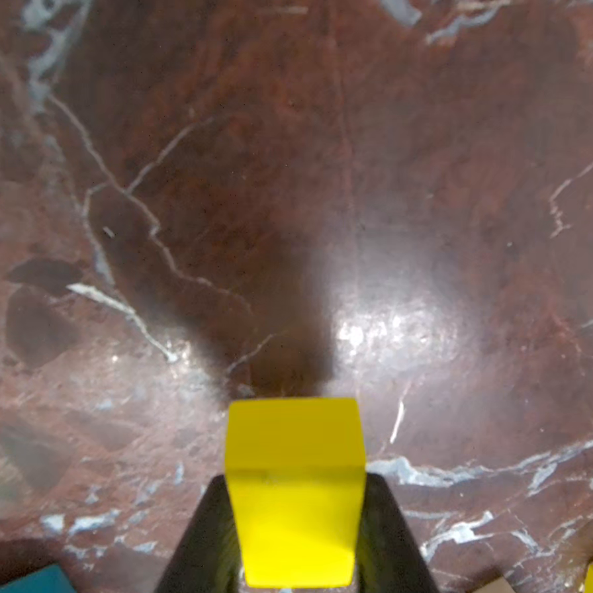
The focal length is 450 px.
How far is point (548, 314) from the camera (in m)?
0.110
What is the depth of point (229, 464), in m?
0.081
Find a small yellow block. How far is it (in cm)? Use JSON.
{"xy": [295, 441], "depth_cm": 8.2}
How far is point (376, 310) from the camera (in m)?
0.102
